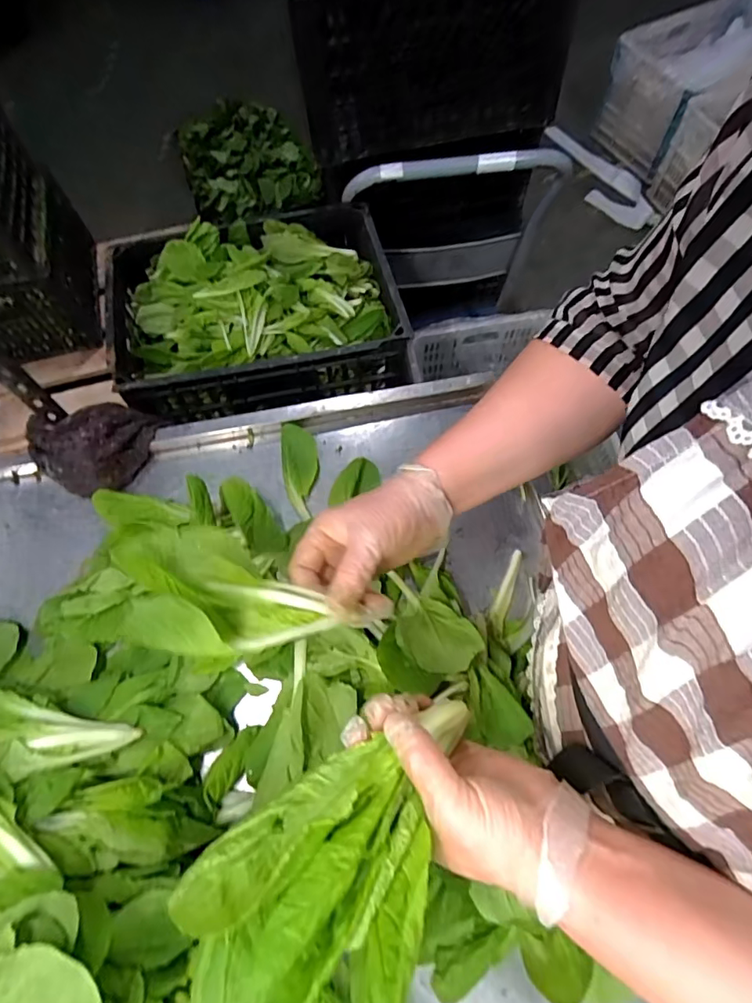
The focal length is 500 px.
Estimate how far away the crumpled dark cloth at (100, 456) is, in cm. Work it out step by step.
Edges: (26, 428), (158, 428)
Physical span ≈ 15.1 cm
Span in the image = 158 − 26 = 132 px
Depth = focal length × physical span / span in the image = 500 × 15.1 / 132 = 57.2 cm
